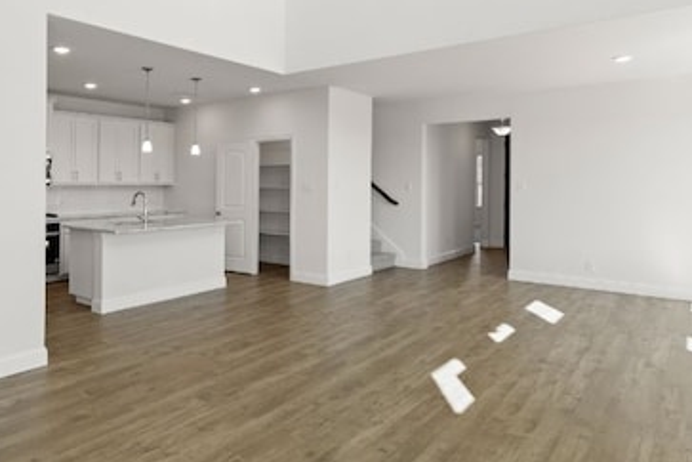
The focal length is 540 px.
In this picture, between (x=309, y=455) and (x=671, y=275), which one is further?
(x=671, y=275)

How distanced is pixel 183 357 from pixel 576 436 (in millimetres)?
2606

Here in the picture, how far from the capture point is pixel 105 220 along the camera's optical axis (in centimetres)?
694

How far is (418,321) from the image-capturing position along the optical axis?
5.65 meters

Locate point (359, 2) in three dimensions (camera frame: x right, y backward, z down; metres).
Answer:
(0.12, -5.49, -2.38)

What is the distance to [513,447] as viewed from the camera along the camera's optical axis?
10.4 ft

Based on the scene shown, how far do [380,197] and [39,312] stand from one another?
6265mm

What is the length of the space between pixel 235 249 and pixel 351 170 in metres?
2.17

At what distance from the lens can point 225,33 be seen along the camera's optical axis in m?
5.21

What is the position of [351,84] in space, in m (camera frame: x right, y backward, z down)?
(0.04, -7.08, -1.94)

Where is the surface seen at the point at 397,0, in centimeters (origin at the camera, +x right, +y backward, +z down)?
(49, -530, -229)

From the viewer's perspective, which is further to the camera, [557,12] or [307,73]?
[307,73]

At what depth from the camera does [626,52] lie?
5664mm

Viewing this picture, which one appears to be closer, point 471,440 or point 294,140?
point 471,440

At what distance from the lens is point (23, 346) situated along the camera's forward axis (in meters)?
3.67

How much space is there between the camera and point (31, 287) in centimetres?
369

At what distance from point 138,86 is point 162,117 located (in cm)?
217

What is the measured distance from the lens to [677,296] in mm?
7212

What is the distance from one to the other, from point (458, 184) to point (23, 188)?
8042 millimetres

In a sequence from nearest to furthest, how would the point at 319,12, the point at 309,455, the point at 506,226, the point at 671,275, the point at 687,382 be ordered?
the point at 309,455, the point at 687,382, the point at 319,12, the point at 671,275, the point at 506,226

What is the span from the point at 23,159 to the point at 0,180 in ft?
0.74

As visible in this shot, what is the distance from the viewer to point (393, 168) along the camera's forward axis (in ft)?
29.7

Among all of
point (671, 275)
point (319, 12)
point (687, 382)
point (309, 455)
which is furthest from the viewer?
point (671, 275)
